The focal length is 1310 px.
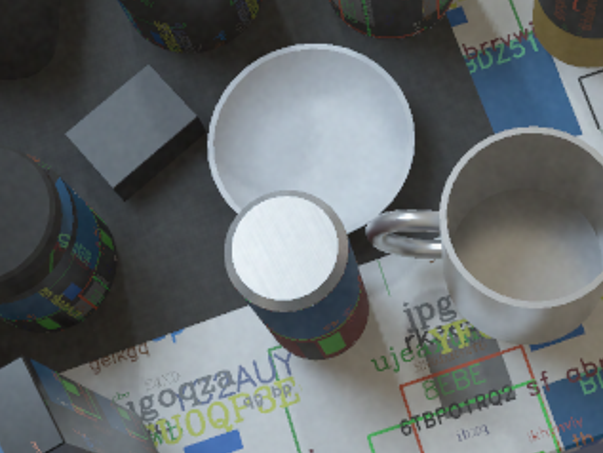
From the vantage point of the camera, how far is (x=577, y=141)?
59.2 cm

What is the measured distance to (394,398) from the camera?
0.666m

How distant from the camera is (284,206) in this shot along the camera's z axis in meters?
0.558

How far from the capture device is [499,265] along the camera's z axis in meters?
0.672

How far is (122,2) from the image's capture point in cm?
68.6

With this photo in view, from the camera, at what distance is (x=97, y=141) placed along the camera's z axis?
0.693 m

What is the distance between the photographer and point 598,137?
68.8 centimetres
